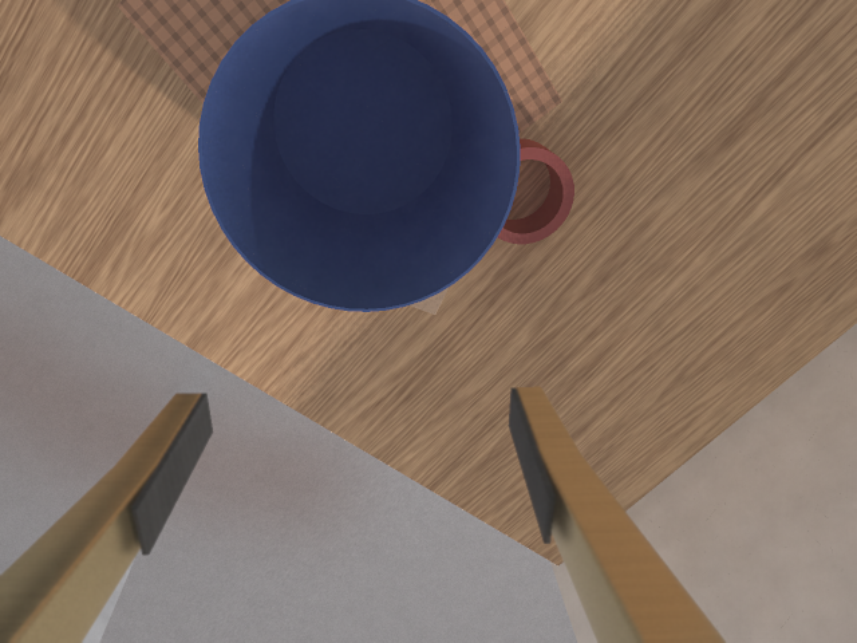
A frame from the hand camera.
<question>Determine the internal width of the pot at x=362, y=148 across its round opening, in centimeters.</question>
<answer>23</answer>
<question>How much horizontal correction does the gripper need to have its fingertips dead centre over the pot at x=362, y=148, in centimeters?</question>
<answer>2</answer>
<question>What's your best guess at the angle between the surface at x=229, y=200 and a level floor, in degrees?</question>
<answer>85</answer>
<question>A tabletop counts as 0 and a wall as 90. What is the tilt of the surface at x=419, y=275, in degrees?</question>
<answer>85</answer>
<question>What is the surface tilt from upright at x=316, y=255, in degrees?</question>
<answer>8</answer>
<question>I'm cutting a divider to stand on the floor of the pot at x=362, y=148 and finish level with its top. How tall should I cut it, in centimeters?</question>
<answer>18</answer>
